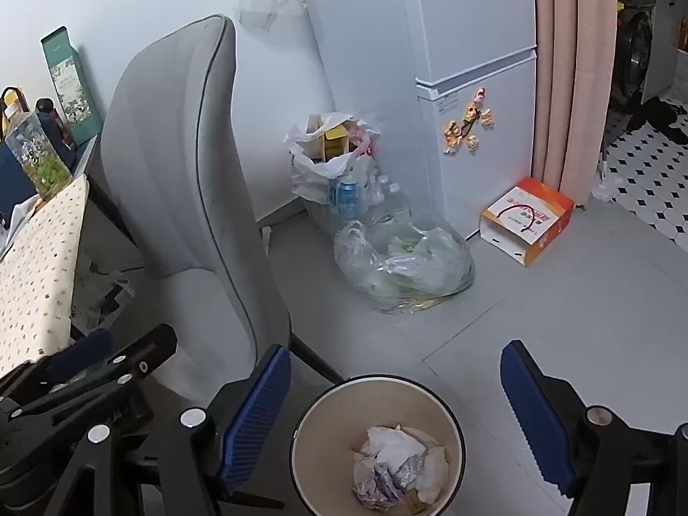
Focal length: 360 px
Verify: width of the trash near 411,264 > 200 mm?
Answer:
yes
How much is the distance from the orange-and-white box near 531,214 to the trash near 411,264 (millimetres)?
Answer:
454
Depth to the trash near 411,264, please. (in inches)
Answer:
36
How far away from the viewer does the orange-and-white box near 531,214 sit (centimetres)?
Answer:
108
